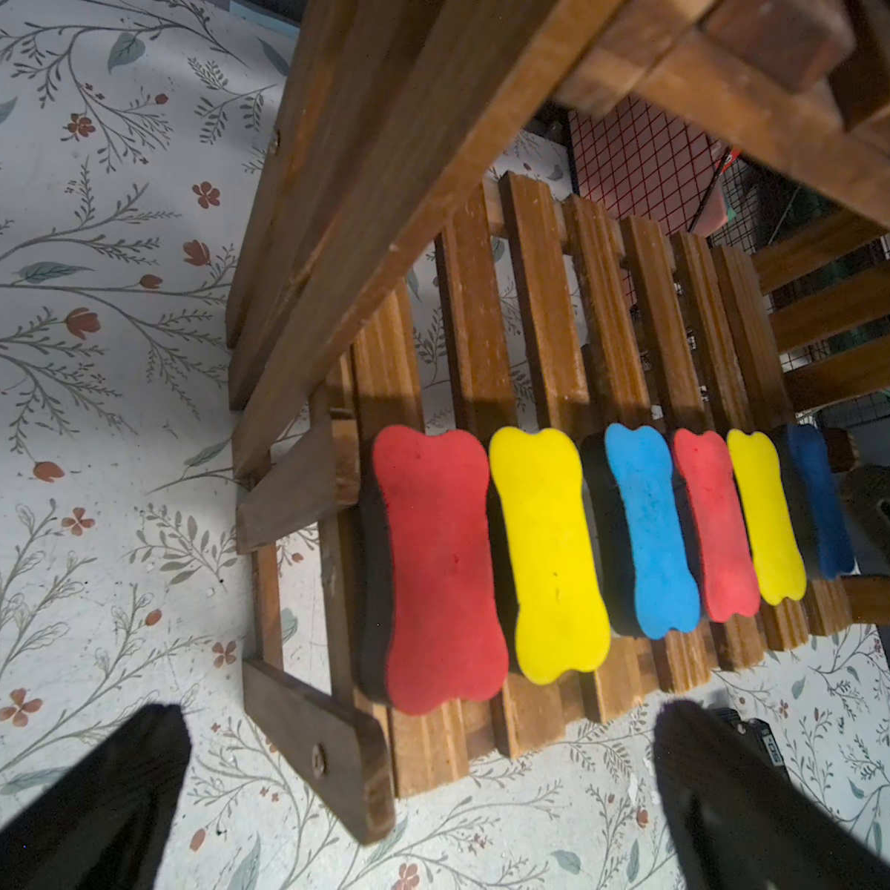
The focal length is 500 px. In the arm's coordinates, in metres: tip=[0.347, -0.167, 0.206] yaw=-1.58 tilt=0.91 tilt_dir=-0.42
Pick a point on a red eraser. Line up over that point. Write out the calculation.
Red eraser: pixel (445, 662)
Going straight down, the gripper lands at: (348, 705)
Offset right in the image ≈ 0.021 m
Offset up in the image ≈ 0.009 m
Image right, in the arm's axes = (cos(yaw), sin(yaw)) = (cos(-1.58), sin(-1.58)) = (-0.009, -1.000)
Image up, in the arm's axes = (-sin(yaw), cos(yaw)) = (1.000, -0.009)
Move = offset right × image right + offset up × image up = 0.021 × (-0.009, -1.000) + 0.009 × (1.000, -0.009) = (0.009, -0.021) m
Target = tip + move = (0.347, -0.167) + (0.009, -0.021) = (0.356, -0.188) m
Distance to move = √(0.009² + (-0.021)²) = 0.023 m
Lined up before the move (within 0.02 m)? 0.023 ≥ 0.02, so no
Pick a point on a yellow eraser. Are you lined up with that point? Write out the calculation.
Yellow eraser: pixel (564, 625)
Going straight down, the gripper lands at: (348, 705)
Offset right in the image ≈ 0.062 m
Offset up in the image ≈ 0.018 m
Image right, in the arm's axes = (cos(yaw), sin(yaw)) = (cos(-1.58), sin(-1.58)) = (-0.009, -1.000)
Image up, in the arm's axes = (-sin(yaw), cos(yaw)) = (1.000, -0.009)
Move = offset right × image right + offset up × image up = 0.062 × (-0.009, -1.000) + 0.018 × (1.000, -0.009) = (0.017, -0.062) m
Target = tip + move = (0.347, -0.167) + (0.017, -0.062) = (0.364, -0.229) m
Distance to move = √(0.017² + (-0.062)²) = 0.064 m
Lined up (within 0.02 m)? 0.064 ≥ 0.02, so no
